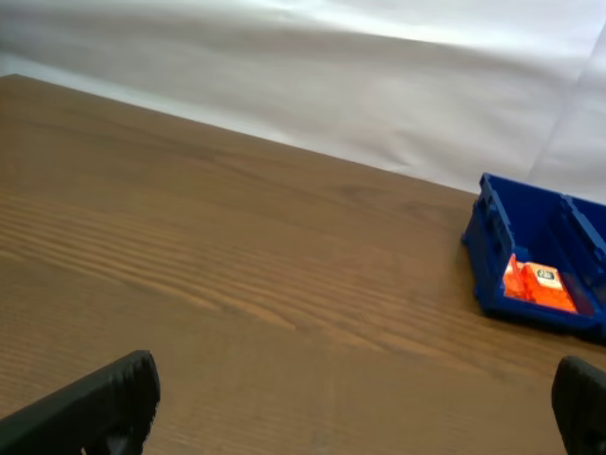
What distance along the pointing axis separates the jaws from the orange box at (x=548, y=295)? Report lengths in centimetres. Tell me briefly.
That'd be 25.2 centimeters.

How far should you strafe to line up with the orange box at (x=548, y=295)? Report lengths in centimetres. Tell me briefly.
About 17.1 centimeters to the right, I think.

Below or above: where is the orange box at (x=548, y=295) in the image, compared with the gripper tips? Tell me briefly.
The orange box at (x=548, y=295) appears above the gripper tips in the image.

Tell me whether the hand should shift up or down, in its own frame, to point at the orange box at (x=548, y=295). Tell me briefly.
The gripper should go down.

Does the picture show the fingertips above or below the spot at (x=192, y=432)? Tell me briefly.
In the picture, the fingertips are above the spot at (x=192, y=432).

